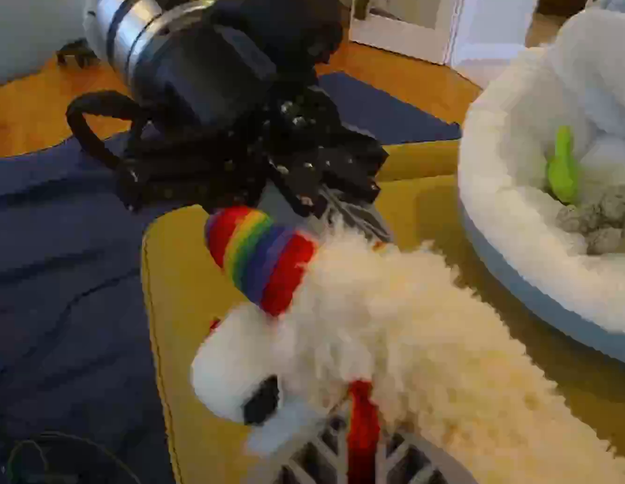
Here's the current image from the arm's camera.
Pixel 56,350 is how far from the camera? (in cm) Digits only.
125.8
Estimate the distance from the camera to pixel 49,238. (in cm) Digits only.
162.2
Please compute the straight-line distance between pixel 357,302 and pixel 54,290. (in cm) Digits only.
157.7
